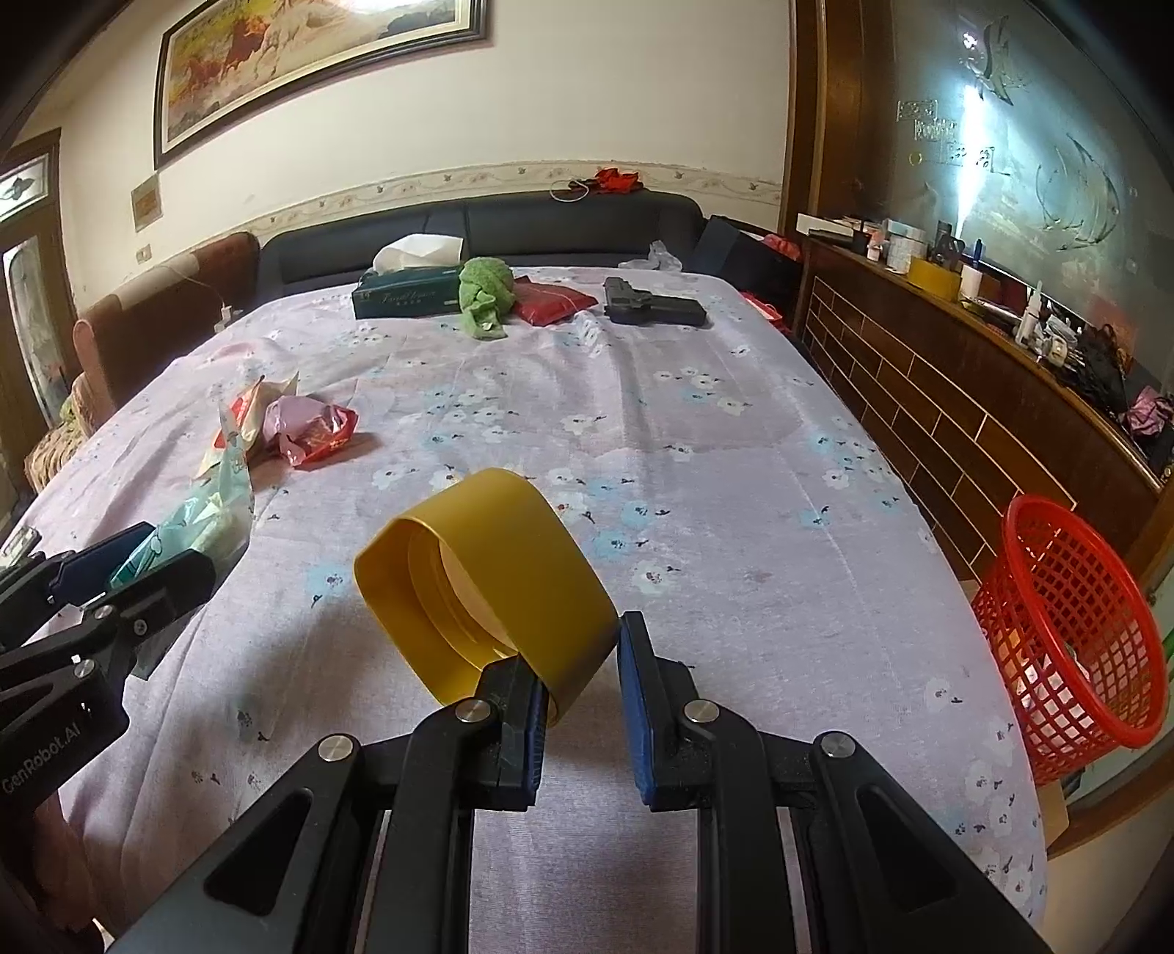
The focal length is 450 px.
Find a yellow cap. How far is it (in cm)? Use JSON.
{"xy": [475, 577], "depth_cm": 9.2}
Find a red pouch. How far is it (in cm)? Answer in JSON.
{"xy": [540, 306], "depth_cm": 47.0}
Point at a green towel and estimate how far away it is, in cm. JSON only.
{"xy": [486, 279], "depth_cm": 44.9}
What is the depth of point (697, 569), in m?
0.212
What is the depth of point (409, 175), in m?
1.346
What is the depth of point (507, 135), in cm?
126.3
